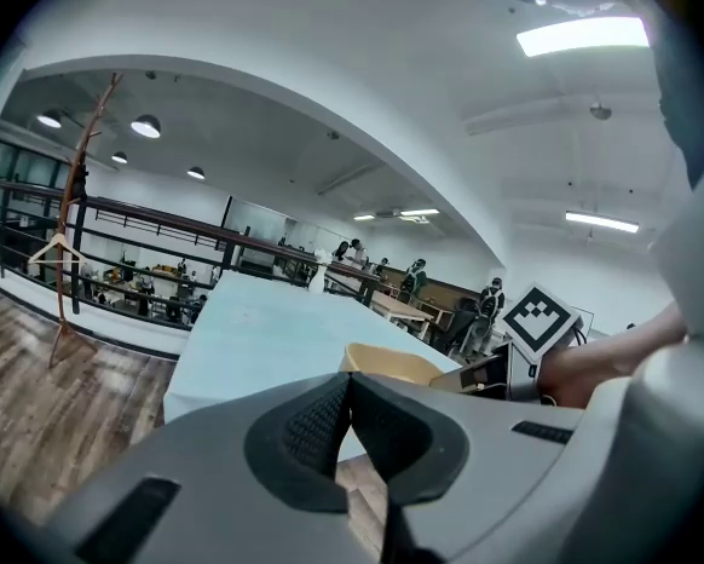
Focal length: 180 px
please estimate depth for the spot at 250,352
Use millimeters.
Roughly 393 millimeters from the viewpoint.
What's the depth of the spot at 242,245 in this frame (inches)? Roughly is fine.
Estimated at 46 inches.
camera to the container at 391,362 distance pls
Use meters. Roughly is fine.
The container at 391,362 sits about 0.25 meters away.
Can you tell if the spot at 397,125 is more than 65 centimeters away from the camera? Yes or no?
yes
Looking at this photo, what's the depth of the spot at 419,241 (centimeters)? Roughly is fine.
It's roughly 573 centimeters from the lens.
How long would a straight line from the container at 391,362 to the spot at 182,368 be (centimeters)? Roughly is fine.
37 centimeters or so.
